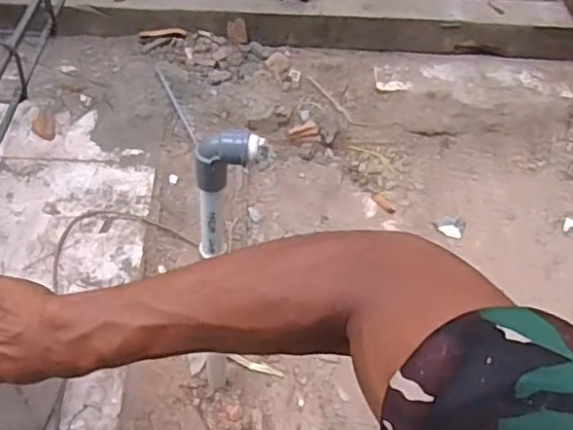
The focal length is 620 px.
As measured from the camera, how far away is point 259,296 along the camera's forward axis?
36.4 cm

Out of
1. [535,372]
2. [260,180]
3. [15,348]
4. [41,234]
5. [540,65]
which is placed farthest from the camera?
[540,65]

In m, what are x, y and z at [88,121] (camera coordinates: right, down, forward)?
(-0.369, -0.174, 1.130)

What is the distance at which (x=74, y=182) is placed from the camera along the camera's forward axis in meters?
1.036

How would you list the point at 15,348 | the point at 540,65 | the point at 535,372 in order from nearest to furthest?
the point at 535,372, the point at 15,348, the point at 540,65

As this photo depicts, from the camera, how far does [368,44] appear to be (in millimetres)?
1312

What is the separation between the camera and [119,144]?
1100 millimetres

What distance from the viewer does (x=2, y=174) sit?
40.48 inches

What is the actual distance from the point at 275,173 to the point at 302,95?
0.579 feet

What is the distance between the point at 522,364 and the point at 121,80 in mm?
1085

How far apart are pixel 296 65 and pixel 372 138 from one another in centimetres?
22.1

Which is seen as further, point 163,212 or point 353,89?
point 353,89

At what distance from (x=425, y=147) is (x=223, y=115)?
400 millimetres

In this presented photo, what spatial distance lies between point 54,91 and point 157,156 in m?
0.263

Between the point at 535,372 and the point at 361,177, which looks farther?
the point at 361,177

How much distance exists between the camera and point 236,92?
1223mm

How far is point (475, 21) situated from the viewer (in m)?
1.310

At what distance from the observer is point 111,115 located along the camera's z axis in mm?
1131

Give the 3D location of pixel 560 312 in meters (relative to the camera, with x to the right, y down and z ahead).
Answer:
(0.435, 0.157, 1.022)

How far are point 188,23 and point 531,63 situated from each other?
0.714m

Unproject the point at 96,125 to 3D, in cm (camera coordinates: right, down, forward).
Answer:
(-35.1, -16.6, 112.4)

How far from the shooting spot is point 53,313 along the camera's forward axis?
1.311ft
